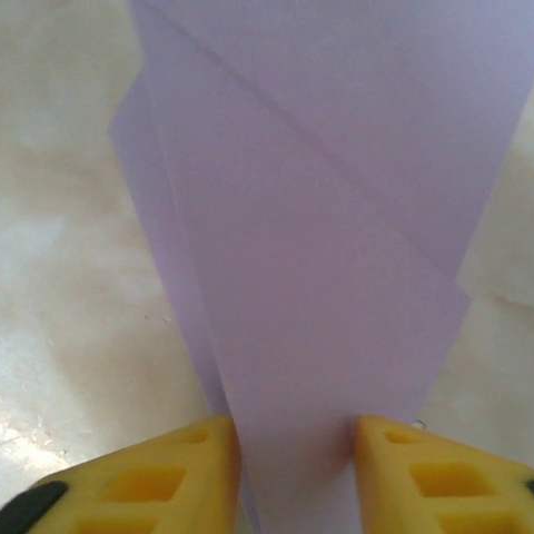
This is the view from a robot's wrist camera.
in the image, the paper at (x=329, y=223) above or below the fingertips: above
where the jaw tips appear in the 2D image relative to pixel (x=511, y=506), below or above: above
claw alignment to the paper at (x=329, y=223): 0.8 cm to the right; 3.4 cm up
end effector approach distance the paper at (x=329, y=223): 4.0 cm
